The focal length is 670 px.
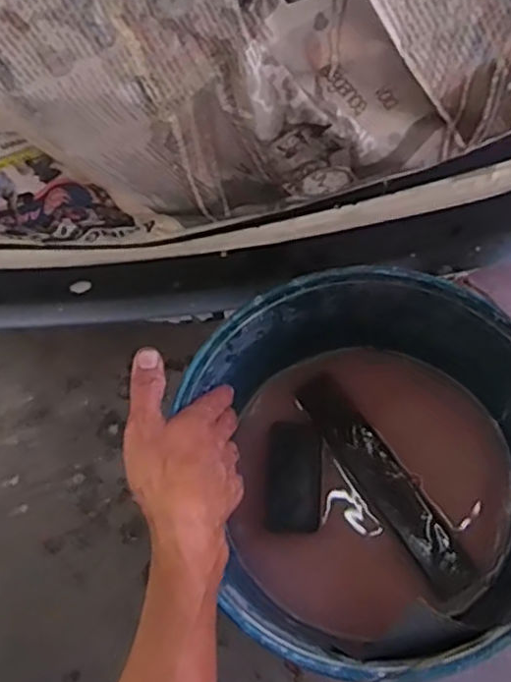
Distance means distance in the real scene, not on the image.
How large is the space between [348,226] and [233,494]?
319 mm

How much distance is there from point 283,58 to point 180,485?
0.280 meters

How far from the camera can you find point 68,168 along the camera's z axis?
0.468m

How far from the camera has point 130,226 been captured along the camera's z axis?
1.919 feet

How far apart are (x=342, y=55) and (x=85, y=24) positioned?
14.3 centimetres

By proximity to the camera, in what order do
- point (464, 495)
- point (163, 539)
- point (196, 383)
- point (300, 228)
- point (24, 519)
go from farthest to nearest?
1. point (24, 519)
2. point (300, 228)
3. point (464, 495)
4. point (196, 383)
5. point (163, 539)

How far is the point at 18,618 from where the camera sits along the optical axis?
0.820 m

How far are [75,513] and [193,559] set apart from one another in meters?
0.470

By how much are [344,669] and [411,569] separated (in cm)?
17.7

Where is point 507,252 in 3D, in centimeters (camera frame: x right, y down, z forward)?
(25.0, -8.8, 66.7)

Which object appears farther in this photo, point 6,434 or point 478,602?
point 6,434

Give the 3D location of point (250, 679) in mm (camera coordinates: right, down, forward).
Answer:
(-6, 373, 739)

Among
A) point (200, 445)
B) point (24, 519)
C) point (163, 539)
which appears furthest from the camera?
point (24, 519)

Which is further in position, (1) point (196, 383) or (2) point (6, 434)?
(2) point (6, 434)

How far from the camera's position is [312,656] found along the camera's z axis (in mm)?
457

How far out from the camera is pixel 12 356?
93.0cm

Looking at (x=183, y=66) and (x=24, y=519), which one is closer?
(x=183, y=66)

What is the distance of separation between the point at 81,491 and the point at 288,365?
0.363 meters

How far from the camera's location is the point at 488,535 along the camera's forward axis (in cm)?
58.2

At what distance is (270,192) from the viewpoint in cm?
51.5

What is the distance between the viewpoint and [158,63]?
0.357 metres

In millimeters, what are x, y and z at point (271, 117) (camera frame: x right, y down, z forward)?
(10, -132, 392)

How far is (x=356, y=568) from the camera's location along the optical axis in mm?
618
